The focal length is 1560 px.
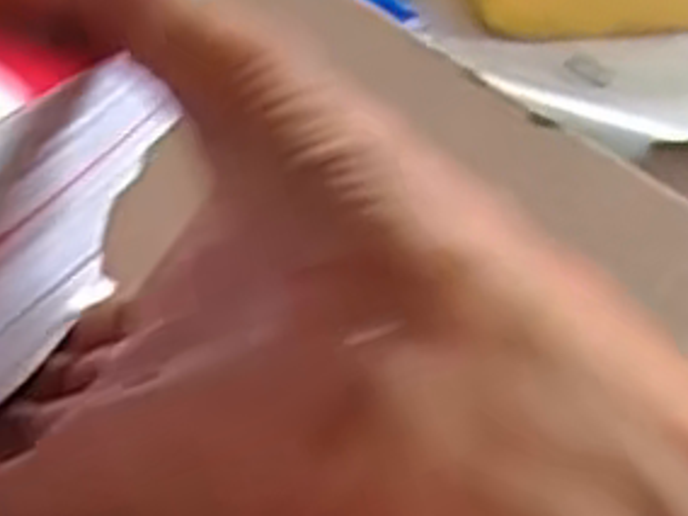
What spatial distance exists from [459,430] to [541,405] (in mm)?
12

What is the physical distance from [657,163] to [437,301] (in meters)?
0.714

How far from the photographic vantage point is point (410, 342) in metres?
0.208

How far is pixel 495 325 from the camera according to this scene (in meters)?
0.211

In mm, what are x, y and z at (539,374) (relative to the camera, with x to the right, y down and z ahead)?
(26, 16, 210)

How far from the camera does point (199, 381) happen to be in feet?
0.742

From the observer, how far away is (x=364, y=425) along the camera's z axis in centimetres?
20.6

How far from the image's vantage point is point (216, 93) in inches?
9.40

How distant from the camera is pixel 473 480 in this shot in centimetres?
20.5

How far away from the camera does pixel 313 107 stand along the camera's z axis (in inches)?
9.10

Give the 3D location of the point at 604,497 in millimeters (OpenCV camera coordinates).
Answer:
(34, 32, 209)

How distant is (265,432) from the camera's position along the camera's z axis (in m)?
0.214

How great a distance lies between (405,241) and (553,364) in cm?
2.6

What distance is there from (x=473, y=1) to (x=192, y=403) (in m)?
0.832

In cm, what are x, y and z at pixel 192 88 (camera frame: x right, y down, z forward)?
(-2.3, -2.6, 24.1)

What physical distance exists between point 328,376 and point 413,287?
0.017 metres

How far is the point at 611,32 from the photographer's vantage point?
3.390 feet

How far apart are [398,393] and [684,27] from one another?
88.0 centimetres
